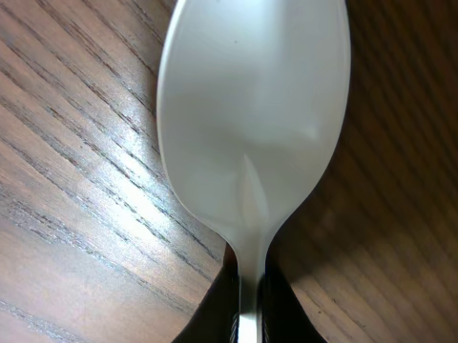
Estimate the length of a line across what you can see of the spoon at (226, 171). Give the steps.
Physical span ~ 3.8 cm
Endpoints: (166, 171), (322, 171)
Apparent span = 322 - 166 = 156 px
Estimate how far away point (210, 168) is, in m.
0.07
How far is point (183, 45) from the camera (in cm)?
6.1
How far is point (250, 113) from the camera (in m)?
0.07
